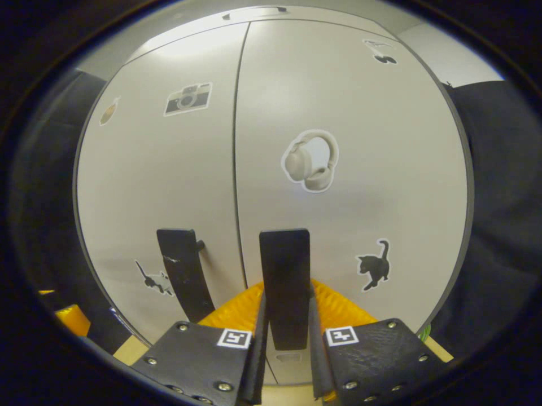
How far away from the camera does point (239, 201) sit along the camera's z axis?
139 mm

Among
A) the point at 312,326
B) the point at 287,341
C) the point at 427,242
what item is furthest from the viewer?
the point at 427,242

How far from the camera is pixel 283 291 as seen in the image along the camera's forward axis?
4.11 inches

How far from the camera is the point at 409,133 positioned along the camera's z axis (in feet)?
0.42

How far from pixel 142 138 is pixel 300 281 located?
20.4cm

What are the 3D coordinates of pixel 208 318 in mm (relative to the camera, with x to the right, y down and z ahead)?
(-37, 73, 77)

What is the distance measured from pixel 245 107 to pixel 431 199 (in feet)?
0.68

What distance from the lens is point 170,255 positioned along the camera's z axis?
0.11m

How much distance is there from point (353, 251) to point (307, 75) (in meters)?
0.19

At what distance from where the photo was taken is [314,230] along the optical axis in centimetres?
13.8

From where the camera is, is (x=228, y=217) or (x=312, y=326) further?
(x=228, y=217)

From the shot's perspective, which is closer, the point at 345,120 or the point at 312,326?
the point at 312,326

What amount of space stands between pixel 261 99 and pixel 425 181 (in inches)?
7.09

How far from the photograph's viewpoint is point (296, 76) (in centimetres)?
12.9

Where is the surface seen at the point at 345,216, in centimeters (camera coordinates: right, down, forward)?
(6.0, 1.2, 13.6)

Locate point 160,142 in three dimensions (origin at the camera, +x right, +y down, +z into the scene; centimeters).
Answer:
(-10.5, -6.4, 13.8)

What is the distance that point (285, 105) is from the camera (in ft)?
0.43

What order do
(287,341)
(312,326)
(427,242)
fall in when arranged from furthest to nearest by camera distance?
(427,242), (287,341), (312,326)

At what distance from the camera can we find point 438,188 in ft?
0.42

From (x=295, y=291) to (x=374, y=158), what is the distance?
134mm

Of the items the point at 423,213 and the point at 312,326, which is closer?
the point at 312,326

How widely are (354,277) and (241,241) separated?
109 millimetres

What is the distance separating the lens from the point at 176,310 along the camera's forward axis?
0.15 metres
